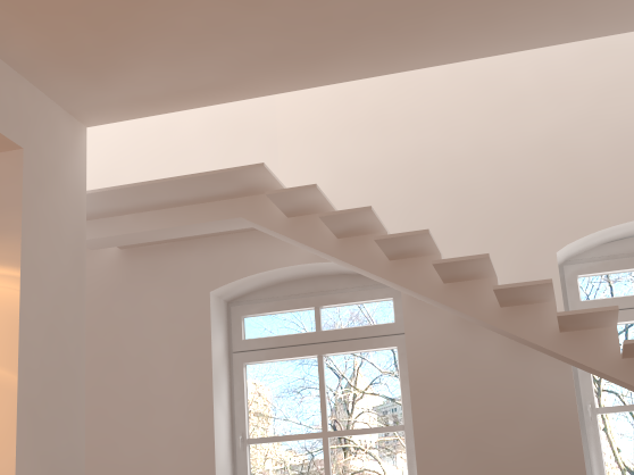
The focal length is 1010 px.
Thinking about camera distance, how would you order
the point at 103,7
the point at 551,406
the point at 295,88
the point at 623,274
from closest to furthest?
the point at 103,7 → the point at 295,88 → the point at 551,406 → the point at 623,274

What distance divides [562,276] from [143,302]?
2824 millimetres

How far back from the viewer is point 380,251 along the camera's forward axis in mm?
5883

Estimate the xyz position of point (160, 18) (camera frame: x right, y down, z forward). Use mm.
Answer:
(-751, -1051, 4834)

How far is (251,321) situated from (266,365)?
1.40 feet

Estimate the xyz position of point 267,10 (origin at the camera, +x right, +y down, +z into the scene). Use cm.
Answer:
(-24, -109, 483)

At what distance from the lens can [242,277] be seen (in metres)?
6.79

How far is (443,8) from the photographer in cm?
492

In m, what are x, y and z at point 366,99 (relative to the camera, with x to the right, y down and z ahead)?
(0.34, -0.95, 6.91)

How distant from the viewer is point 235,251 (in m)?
6.86

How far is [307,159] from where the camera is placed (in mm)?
6905

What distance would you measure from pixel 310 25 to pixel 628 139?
2.46 meters

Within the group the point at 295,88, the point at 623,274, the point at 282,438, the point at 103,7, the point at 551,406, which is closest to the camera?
the point at 103,7

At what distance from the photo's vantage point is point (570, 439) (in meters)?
5.97

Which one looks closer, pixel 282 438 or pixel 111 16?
pixel 111 16

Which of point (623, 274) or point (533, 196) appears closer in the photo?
point (533, 196)

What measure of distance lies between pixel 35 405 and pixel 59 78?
172cm

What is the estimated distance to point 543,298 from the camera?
5.46m

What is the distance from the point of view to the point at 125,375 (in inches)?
268

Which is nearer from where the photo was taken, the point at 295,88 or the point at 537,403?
the point at 295,88

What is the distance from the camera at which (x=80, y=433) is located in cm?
540

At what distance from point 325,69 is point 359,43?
0.32 meters

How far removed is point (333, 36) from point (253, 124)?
6.71 feet
